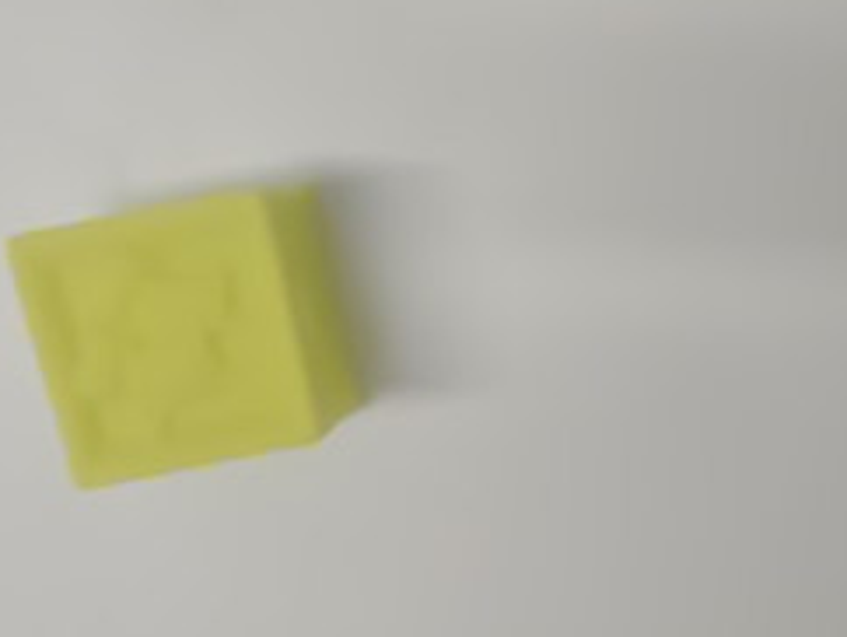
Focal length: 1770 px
Before I pick it up, is the yellow cube wider than 20 cm? (Y/N) N.
